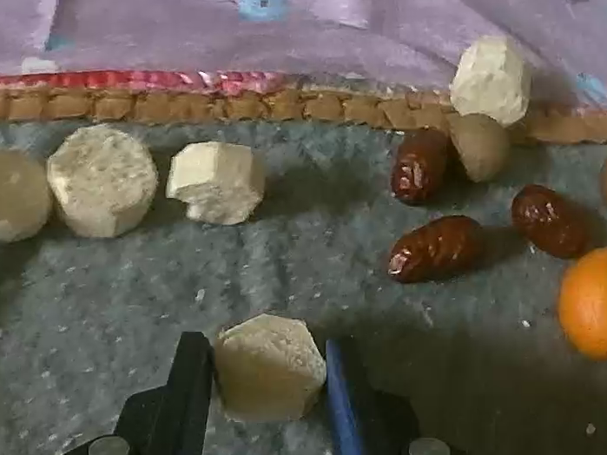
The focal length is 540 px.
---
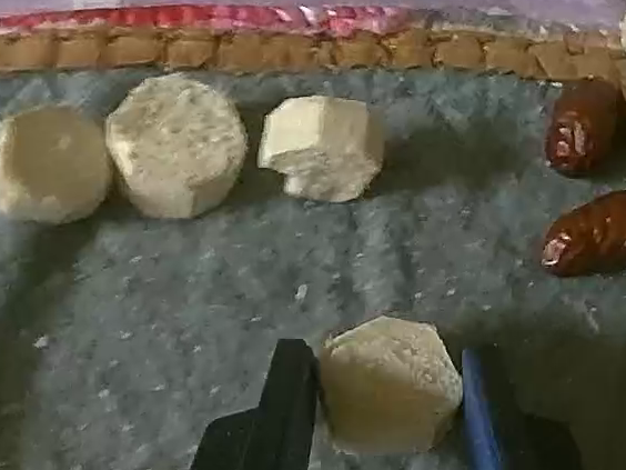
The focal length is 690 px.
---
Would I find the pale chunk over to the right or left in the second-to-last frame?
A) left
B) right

A

